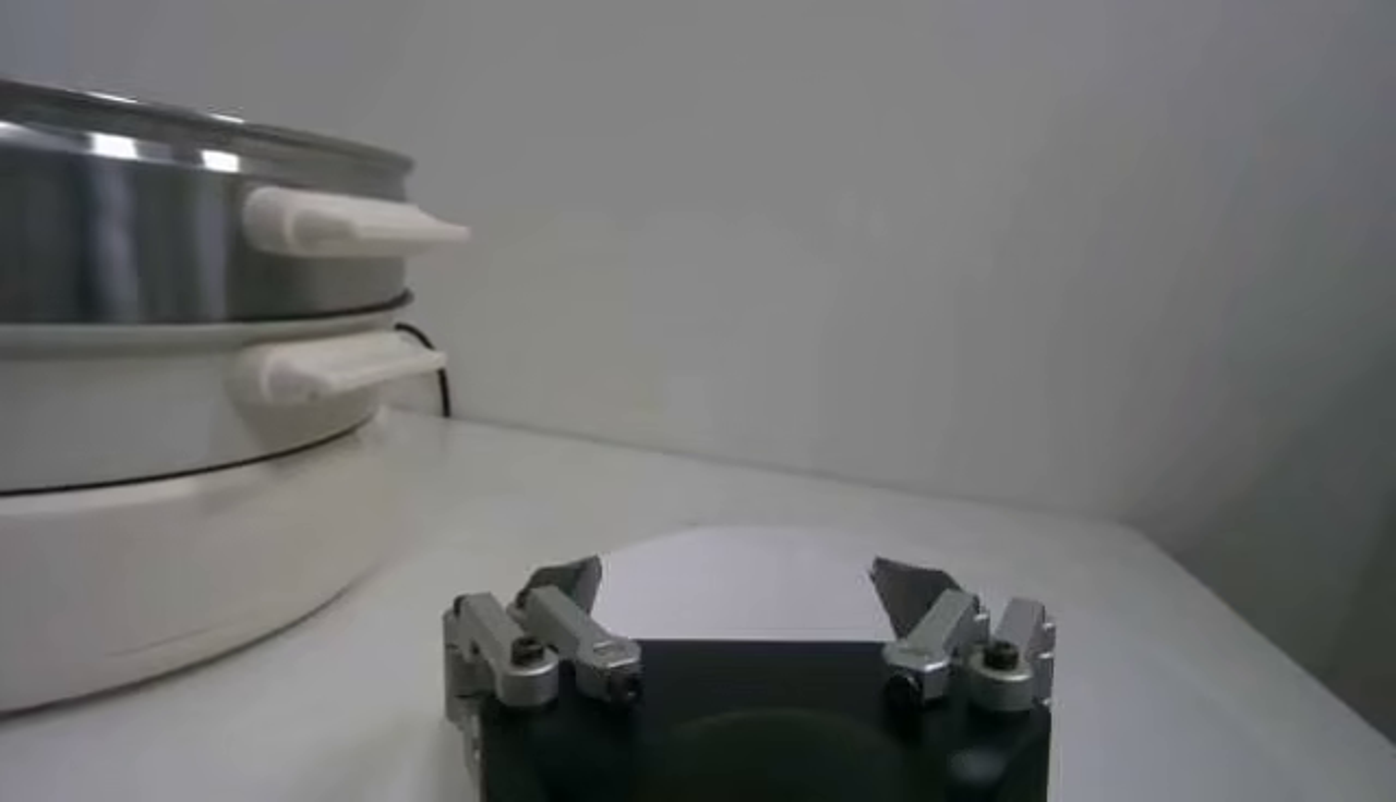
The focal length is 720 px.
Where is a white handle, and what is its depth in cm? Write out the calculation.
Pixel: (297, 223)
Opposite edges: (242, 217), (463, 240)
Span in pixels = sqrt((463 - 242)^2 + (240 - 217)^2) = 222 px
Real span: about 9.0 cm
Distance from the camera = focal length * real span / span in pixels = 720 * 9.0 / 222 = 29.2 cm
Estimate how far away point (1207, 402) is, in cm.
60.0
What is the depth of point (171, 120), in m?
0.24
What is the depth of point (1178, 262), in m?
0.57
